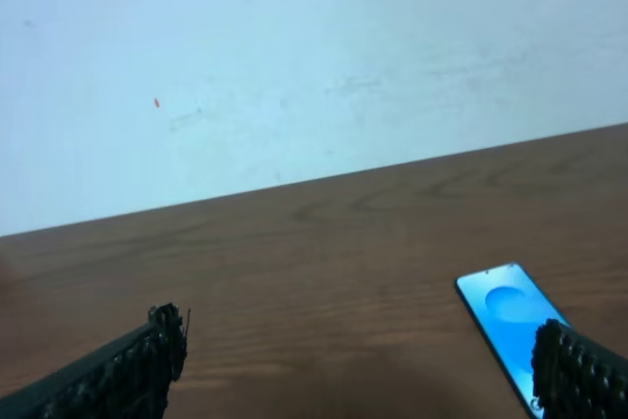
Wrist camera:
How far should you strafe to line up with the phone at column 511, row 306? 5.8 in right
The phone: how far in front of the fingers, along the direction the hand points? approx. 8.4 in
